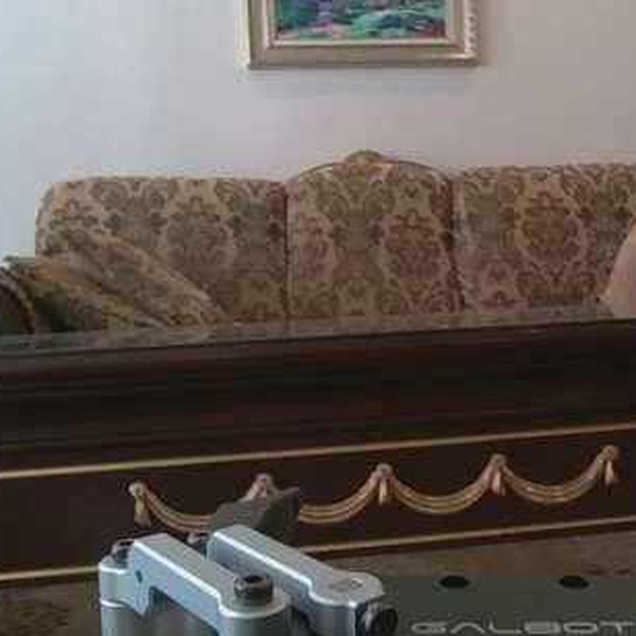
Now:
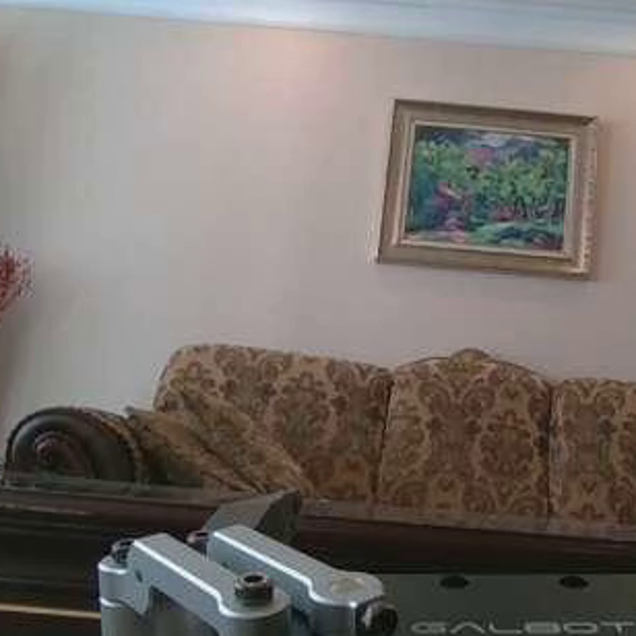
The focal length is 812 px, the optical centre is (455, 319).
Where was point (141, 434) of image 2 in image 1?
[28, 283]
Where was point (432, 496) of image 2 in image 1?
[344, 304]
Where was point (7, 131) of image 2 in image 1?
out of view
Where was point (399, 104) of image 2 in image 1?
out of view
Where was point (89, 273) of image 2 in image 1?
out of view
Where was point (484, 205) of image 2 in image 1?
out of view
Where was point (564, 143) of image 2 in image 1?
out of view
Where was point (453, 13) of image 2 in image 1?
out of view
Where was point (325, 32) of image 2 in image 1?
out of view
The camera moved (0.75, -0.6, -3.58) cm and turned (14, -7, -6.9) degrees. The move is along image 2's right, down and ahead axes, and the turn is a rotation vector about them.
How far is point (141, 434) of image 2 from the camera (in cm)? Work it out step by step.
Same point in image 1: (28, 283)
Lens distortion: small
Without the rotation = (28, 283) rotated by (-14, 7, 6.9) degrees = (139, 436)
Parallax in x = 139 - 141 = -2 px, too small to triangulate
Depth by eye: about 204.2 cm
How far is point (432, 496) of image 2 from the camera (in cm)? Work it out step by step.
Same point in image 1: (344, 304)
Lens distortion: small
Without the rotation = (344, 304) rotated by (-14, 7, 6.9) degrees = (433, 497)
Parallax in x = 433 - 432 = 1 px, too small to triangulate
Depth by eye: about 242.5 cm
